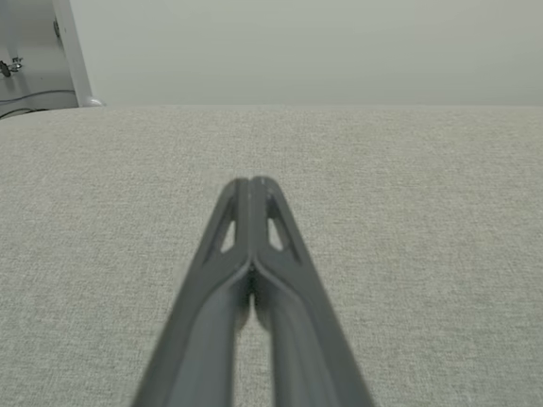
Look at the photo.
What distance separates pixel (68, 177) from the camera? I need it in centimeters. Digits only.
37.0
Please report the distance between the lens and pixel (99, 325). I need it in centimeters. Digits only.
26.0
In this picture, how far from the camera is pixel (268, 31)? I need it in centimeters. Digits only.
65.5
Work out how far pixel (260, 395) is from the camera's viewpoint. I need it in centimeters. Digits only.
23.2
